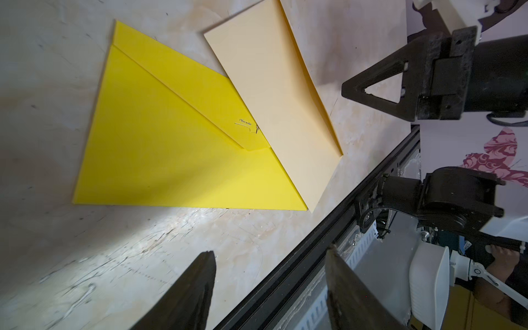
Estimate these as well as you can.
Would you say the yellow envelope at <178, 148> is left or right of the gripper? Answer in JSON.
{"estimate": "left"}
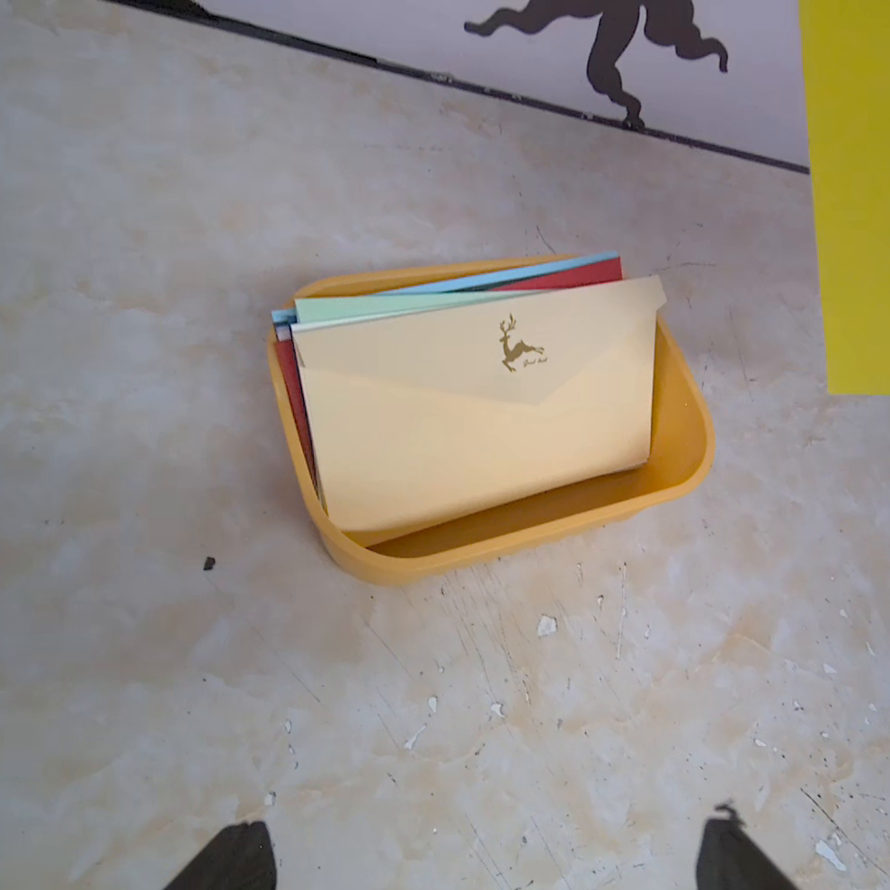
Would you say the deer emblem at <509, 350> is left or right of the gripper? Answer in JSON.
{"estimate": "right"}
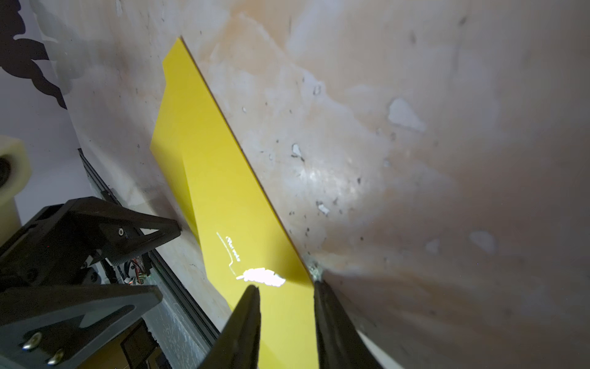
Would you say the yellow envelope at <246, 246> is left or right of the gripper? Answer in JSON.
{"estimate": "left"}
